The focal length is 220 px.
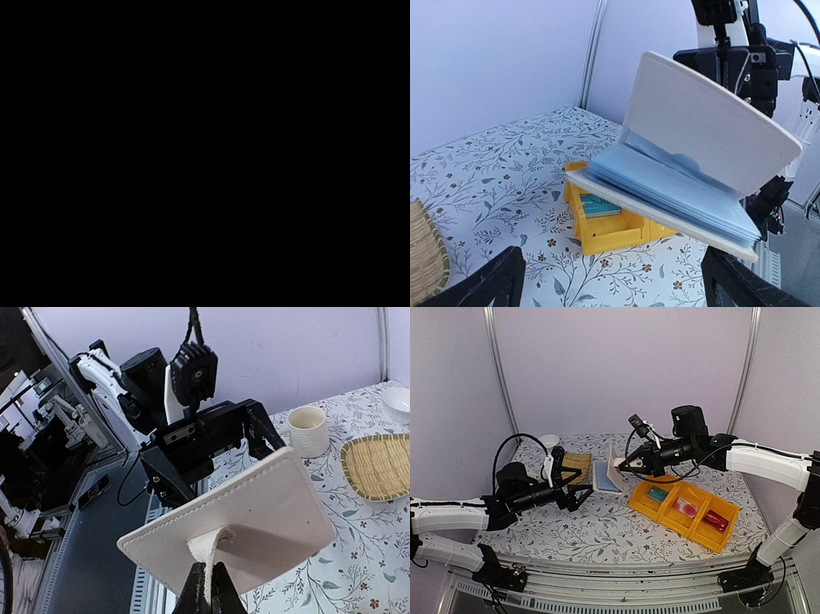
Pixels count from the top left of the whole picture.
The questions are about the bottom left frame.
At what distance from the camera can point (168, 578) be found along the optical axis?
0.118 meters

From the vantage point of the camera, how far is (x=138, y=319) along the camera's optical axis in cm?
51.3

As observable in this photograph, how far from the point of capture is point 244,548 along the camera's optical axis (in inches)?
4.48

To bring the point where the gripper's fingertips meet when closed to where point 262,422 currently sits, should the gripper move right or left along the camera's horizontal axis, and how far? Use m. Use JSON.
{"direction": "right", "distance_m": 0.054}

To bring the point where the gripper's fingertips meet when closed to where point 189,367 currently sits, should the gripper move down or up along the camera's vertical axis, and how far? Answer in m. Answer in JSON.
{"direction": "up", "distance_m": 0.123}

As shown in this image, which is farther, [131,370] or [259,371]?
[259,371]

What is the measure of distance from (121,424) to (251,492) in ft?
2.419

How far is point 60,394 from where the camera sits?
1017 mm

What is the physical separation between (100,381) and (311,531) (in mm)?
415

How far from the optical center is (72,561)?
525mm

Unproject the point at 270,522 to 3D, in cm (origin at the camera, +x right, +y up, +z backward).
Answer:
(3.4, -3.3, -10.9)

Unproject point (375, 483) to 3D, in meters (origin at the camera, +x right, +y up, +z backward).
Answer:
(0.336, -0.048, -0.342)

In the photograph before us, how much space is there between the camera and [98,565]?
18.92 inches

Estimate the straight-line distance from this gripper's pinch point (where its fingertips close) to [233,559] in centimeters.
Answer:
2.7

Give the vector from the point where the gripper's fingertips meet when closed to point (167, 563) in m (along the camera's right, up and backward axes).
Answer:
(-0.024, -0.008, -0.022)

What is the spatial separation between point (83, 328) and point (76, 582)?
74.2cm

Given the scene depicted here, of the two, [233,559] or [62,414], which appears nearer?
[233,559]

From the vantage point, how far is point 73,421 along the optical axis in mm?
1183

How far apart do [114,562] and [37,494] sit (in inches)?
104.70

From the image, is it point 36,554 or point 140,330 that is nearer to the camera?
point 140,330

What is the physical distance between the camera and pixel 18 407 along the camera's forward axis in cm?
267.5

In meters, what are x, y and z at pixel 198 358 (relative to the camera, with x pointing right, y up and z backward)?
(-0.005, 0.078, -0.156)

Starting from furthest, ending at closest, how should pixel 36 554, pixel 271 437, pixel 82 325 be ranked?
pixel 36 554, pixel 82 325, pixel 271 437

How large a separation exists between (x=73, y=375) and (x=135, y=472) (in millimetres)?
391

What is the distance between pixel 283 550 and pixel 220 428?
0.467 feet

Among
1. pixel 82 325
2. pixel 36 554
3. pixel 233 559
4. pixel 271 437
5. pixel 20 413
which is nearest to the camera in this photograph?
pixel 233 559

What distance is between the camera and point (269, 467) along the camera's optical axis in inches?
4.12
